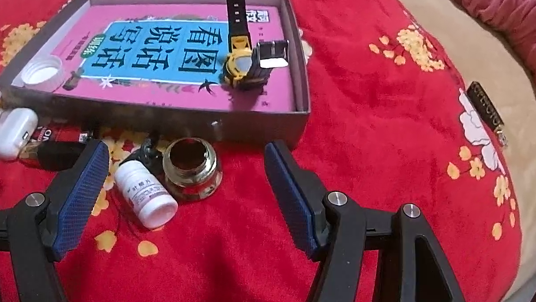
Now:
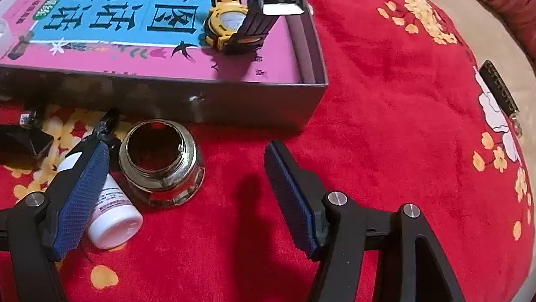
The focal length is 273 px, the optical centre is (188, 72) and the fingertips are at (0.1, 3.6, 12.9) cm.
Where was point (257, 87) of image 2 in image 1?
[259, 115]
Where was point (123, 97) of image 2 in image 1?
[162, 121]
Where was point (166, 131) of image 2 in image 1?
[196, 145]
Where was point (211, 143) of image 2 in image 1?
[227, 155]
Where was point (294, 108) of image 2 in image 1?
[288, 130]
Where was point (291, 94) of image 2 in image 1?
[286, 120]
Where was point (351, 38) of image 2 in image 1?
[344, 72]
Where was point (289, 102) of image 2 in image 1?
[284, 126]
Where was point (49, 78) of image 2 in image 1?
[100, 106]
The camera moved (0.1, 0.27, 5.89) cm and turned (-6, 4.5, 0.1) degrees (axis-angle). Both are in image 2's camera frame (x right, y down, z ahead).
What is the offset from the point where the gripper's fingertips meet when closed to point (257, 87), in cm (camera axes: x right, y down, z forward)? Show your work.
Match in image 1: (259, 115)
Lens distortion: small
With the camera's turn undone = (259, 115) rotated by (6, -4.5, -0.1) degrees = (236, 85)
Parallax in x = 236 − 257 = -21 px
Pixels from centre = 236 − 188 = 48 px
Depth = (focal length × move right − pixels from centre × move ahead) / parallax = (273 × 0.1 − 48 × 5.89) / (-21) = (27.3 − 282.72) / (-21) = -255.42 / (-21) = 12.2 cm
Right of the camera = (x − centre x) × depth / focal length = (257 − 188) × 12.2 / 273 = 3.1 cm
Down from the camera = (y − centre y) × depth / focal length = (87 − 72) × 12.2 / 273 = 0.7 cm
Offset = (right, down, depth) − fingertips = (3.1, 0.7, 12.2) − (0.1, 3.6, 12.9) = (3.0, -2.9, -0.7) cm
If I closed now, would that point be between the fingertips? no
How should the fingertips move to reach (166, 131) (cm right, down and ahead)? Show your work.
Match in image 1: (196, 145)
Lens distortion: small
With the camera's turn undone = (196, 145) rotated by (6, -4.5, -0.1) degrees = (175, 115)
Parallax in y = 115 − 131 = -16 px
Pixels from centre = 115 − 72 = 43 px
Depth = (focal length × move down − pixels from centre × move ahead) / parallax = (273 × 0.27 − 43 × 5.89) / (-16) = (73.71 − 253.27) / (-16) = -179.56 / (-16) = 11.2 cm
Right of the camera = (x − centre x) × depth / focal length = (166 − 188) × 11.2 / 273 = -0.9 cm
Down from the camera = (y − centre y) × depth / focal length = (131 − 72) × 11.2 / 273 = 2.4 cm
Offset = (right, down, depth) − fingertips = (-0.9, 2.4, 11.2) − (0.1, 3.6, 12.9) = (-1.0, -1.2, -1.7) cm
If I closed now, would that point be between the fingertips? maybe
